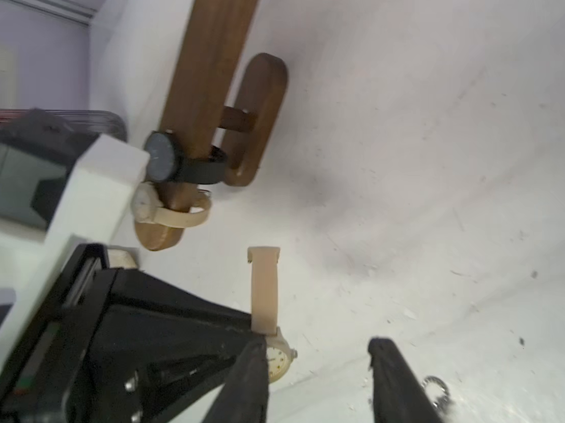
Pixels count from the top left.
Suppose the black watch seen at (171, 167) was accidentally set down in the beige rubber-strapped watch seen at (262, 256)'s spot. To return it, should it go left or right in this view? left
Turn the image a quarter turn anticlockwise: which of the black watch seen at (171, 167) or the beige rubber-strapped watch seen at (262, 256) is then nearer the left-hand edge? the black watch
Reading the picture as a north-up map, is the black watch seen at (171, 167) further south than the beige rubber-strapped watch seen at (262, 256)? no
